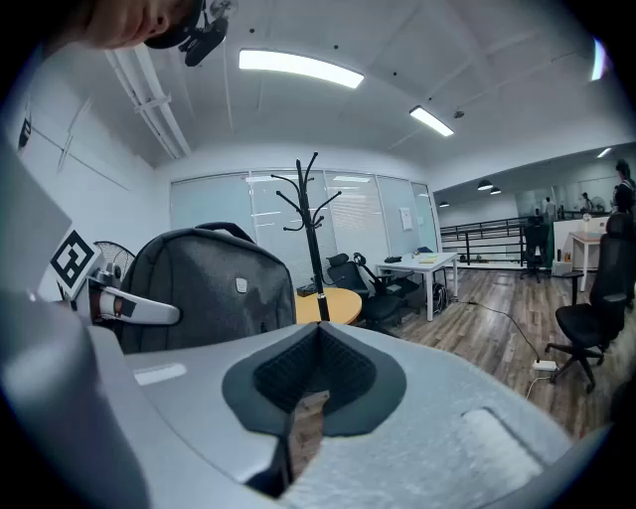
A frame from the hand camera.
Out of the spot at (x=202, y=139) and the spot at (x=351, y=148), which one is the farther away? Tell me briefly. The spot at (x=351, y=148), by depth.
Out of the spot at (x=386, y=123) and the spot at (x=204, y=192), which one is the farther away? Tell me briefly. The spot at (x=386, y=123), by depth.
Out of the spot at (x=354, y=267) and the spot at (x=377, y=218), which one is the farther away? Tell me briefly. The spot at (x=377, y=218), by depth.
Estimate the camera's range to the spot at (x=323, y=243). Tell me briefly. Maybe 2.10 metres.
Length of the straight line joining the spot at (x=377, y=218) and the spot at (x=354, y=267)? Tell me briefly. 1.04 metres
